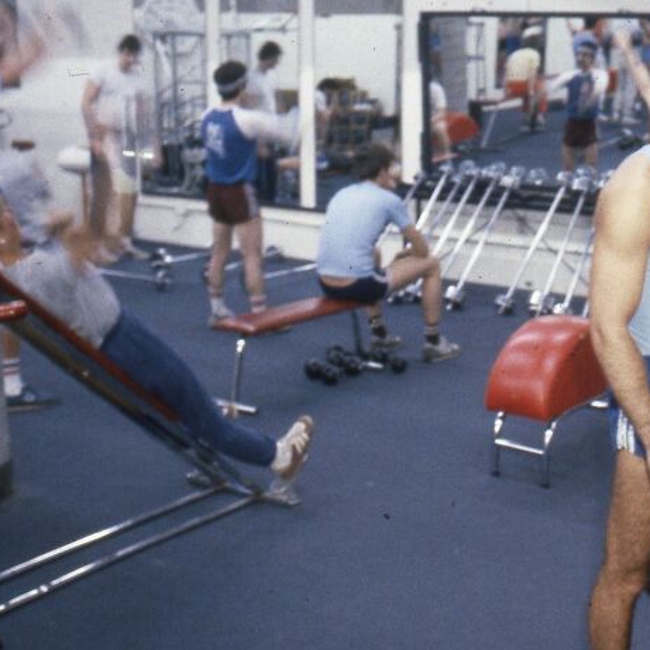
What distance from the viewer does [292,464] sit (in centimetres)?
446

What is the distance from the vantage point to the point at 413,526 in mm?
4286

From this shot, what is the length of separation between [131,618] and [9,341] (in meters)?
2.41

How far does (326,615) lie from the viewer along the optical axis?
11.9 feet

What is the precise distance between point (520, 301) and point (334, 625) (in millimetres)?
4732

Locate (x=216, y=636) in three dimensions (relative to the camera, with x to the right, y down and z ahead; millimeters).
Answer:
(-326, 938, 3517)

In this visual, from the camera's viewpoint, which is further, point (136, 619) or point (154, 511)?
point (154, 511)

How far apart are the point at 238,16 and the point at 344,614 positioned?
22.1 ft

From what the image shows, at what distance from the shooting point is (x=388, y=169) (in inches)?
237

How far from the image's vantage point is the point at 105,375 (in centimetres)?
378

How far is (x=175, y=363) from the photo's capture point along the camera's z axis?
414cm

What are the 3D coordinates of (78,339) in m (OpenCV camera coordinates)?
(-0.76, 0.04, 3.65)

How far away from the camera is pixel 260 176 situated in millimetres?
9708

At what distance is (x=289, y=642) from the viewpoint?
11.4ft

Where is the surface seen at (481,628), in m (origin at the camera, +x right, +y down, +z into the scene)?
(0.48, 0.92, 3.52)

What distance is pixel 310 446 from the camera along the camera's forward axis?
16.5ft

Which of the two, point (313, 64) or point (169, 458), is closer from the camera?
point (169, 458)

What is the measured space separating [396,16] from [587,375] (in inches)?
185

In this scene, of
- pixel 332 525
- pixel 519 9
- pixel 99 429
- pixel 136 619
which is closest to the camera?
pixel 136 619

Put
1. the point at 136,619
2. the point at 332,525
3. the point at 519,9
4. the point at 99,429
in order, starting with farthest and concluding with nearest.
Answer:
1. the point at 519,9
2. the point at 99,429
3. the point at 332,525
4. the point at 136,619

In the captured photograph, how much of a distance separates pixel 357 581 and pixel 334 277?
2.37m

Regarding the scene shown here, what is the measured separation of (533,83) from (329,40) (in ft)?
7.64

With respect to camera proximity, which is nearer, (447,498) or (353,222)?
(447,498)
